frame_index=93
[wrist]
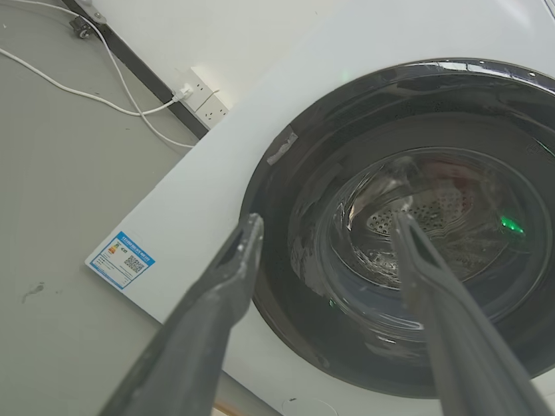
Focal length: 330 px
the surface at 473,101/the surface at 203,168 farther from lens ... The surface at 203,168.
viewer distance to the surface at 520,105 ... 28.5 cm.
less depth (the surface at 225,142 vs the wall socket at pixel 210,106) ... The surface at 225,142.
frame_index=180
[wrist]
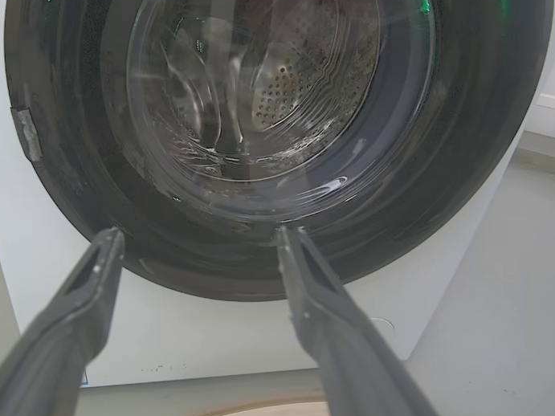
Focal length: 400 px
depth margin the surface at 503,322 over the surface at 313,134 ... 38.9 cm.
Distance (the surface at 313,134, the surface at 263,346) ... 33.2 cm.
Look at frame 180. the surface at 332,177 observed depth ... 49.7 cm.
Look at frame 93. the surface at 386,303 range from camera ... 51.5 cm.
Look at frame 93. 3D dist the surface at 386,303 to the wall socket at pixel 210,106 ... 85.2 cm.
